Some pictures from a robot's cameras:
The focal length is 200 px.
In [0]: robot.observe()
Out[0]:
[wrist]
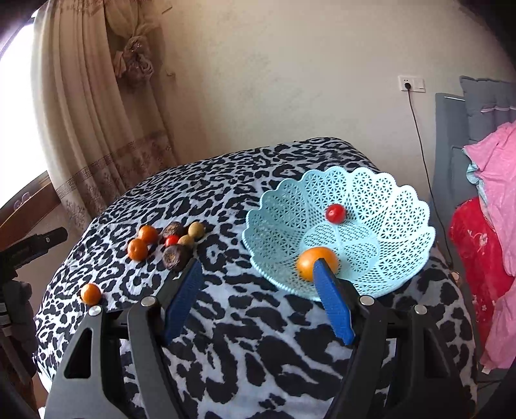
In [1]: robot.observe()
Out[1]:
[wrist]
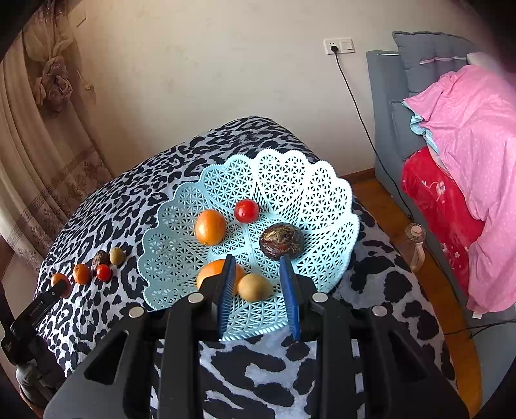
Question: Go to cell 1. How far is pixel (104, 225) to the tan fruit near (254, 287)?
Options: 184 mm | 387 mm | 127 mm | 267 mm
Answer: 387 mm

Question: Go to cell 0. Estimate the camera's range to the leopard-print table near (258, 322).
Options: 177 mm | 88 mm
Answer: 177 mm

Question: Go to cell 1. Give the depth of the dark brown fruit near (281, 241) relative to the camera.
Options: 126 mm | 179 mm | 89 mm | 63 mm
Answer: 179 mm

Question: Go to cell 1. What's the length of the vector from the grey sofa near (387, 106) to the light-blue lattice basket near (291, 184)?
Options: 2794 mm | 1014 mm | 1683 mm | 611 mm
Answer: 1014 mm

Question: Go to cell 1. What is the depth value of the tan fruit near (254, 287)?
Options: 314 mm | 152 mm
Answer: 152 mm

